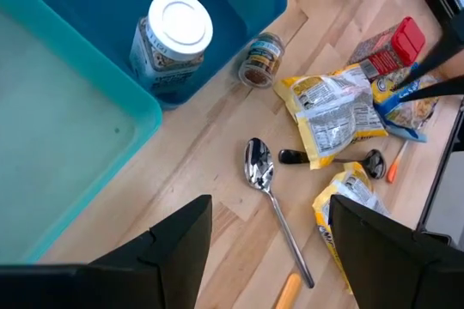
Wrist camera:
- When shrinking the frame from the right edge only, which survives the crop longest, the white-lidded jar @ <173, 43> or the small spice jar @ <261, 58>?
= the white-lidded jar
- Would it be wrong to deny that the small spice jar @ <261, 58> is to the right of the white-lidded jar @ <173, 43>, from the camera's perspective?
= yes
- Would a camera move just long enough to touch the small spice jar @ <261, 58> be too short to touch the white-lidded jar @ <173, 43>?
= no
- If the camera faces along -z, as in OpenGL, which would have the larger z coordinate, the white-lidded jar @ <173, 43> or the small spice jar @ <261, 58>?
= the white-lidded jar
